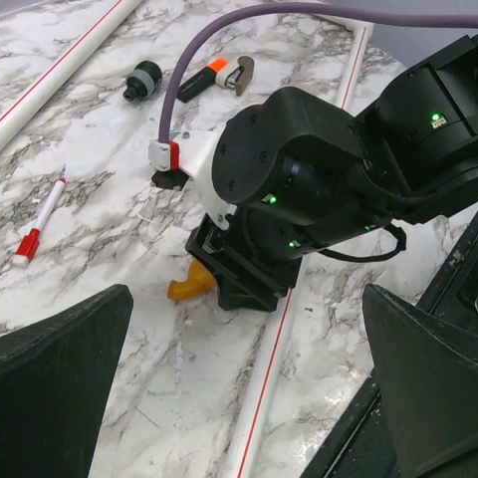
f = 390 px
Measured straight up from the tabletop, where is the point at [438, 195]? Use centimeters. 24.7 cm
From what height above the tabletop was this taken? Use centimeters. 39.6 cm
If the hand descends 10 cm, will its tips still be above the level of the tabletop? yes
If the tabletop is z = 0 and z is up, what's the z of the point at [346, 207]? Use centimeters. 21.2 cm
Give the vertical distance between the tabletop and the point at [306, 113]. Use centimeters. 26.4 cm
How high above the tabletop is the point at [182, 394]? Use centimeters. 0.0 cm
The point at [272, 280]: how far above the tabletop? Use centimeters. 10.9 cm
